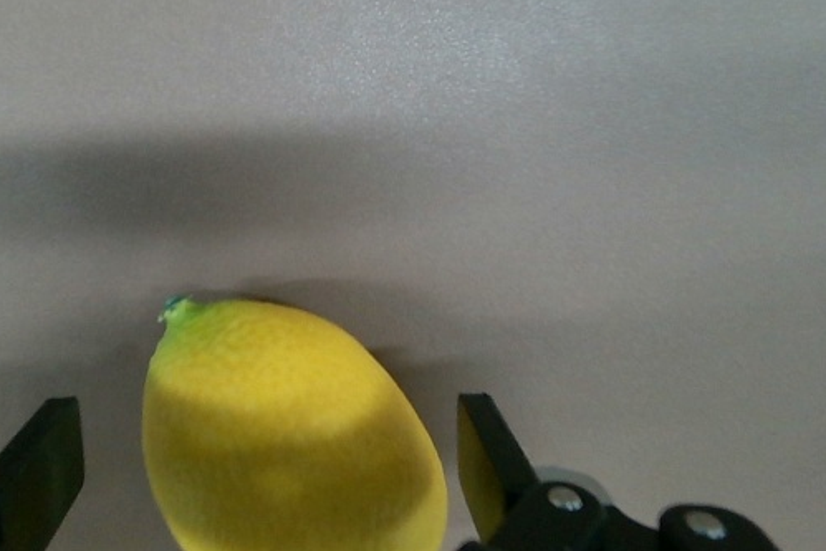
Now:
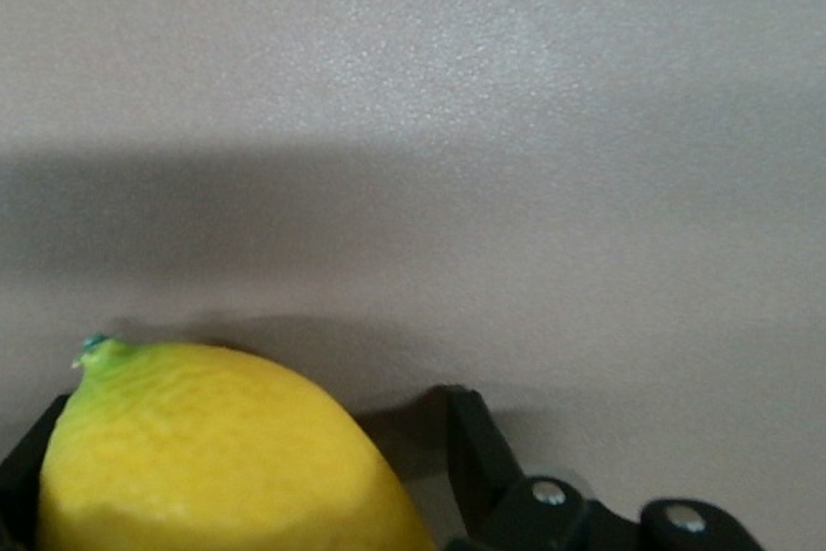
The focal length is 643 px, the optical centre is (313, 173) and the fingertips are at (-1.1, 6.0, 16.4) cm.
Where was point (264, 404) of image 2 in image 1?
[306, 339]
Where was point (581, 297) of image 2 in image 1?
[554, 254]
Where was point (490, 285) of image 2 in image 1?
[477, 250]
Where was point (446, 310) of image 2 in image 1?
[442, 270]
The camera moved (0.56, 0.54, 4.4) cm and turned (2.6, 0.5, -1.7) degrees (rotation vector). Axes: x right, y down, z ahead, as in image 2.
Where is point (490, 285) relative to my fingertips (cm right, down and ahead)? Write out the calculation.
Match in image 1: (477, 250)
Lens distortion: small
Corrected for the turn = (477, 250) rotated by (-2.6, -0.5, 1.7) degrees = (469, 284)
Disparity in x = 469 − 490 = -21 px
Pixels from centre = 469 − 313 = 156 px
Depth = (focal length × move right − pixels from centre × move ahead) ÷ disparity = (643 × 0.56 − 156 × 4.4) ÷ (-21) = (360.08 − 686.4) ÷ (-21) = -326.32 ÷ (-21) = 15.5 cm
Right of the camera = (x − centre x) × depth ÷ focal length = (490 − 313) × 15.5 ÷ 643 = 4.3 cm
Down from the camera = (y − centre y) × depth ÷ focal length = (285 − 173) × 15.5 ÷ 643 = 2.7 cm
Offset = (right, down, depth) − fingertips = (4.3, 2.7, 15.5) − (-1.1, 6.0, 16.4) = (5.4, -3.3, -0.9) cm
Between the fingers? no
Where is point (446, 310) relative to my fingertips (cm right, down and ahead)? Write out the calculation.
Match in image 1: (442, 270)
Lens distortion: small
Corrected for the turn = (442, 270) rotated by (-2.6, -0.5, 1.7) degrees = (434, 304)
Disparity in x = 434 − 446 = -12 px
Pixels from centre = 434 − 313 = 121 px
Depth = (focal length × move right − pixels from centre × move ahead) ÷ disparity = (643 × 0.56 − 121 × 4.4) ÷ (-12) = (360.08 − 532.4) ÷ (-12) = -172.32 ÷ (-12) = 14.4 cm
Right of the camera = (x − centre x) × depth ÷ focal length = (446 − 313) × 14.4 ÷ 643 = 3.0 cm
Down from the camera = (y − centre y) × depth ÷ focal length = (310 − 173) × 14.4 ÷ 643 = 3.1 cm
Offset = (right, down, depth) − fingertips = (3.0, 3.1, 14.4) − (-1.1, 6.0, 16.4) = (4.1, -2.9, -2.0) cm
Between the fingers? no
